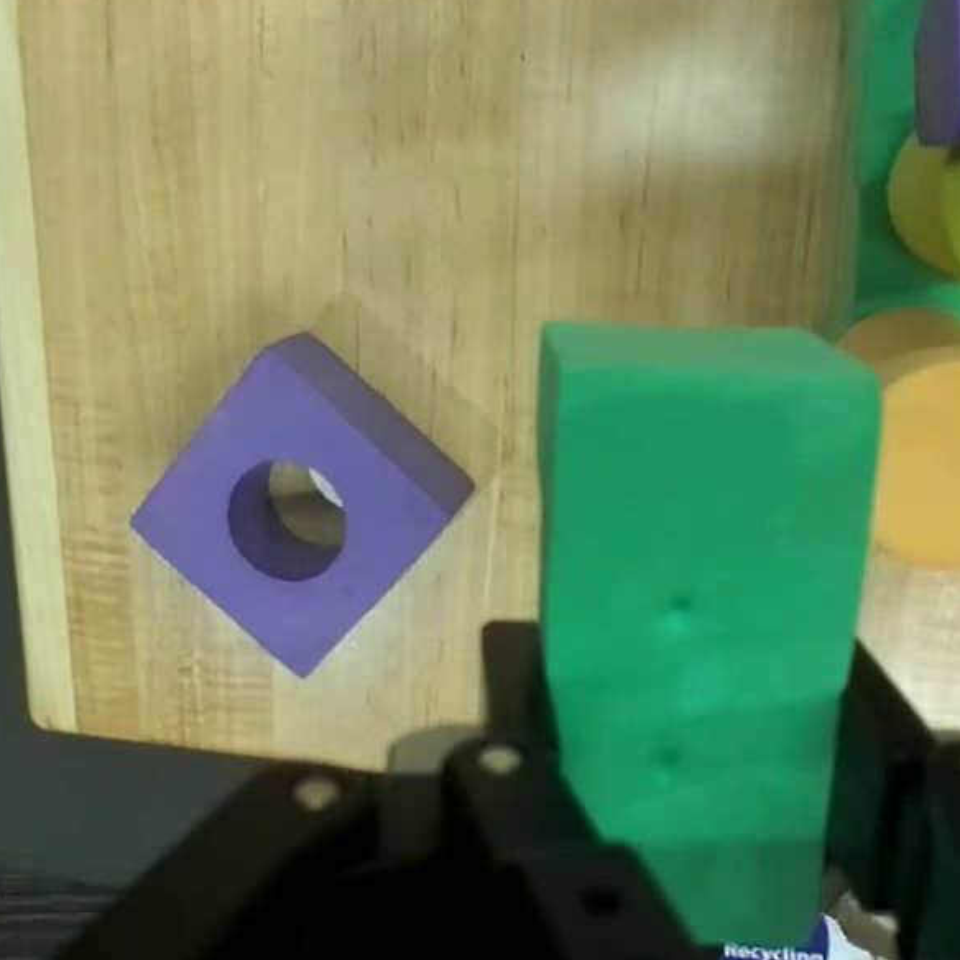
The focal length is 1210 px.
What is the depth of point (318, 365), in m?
0.368
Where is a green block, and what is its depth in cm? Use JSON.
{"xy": [706, 420], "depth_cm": 14.0}
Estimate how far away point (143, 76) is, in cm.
37.5
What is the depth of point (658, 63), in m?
0.341
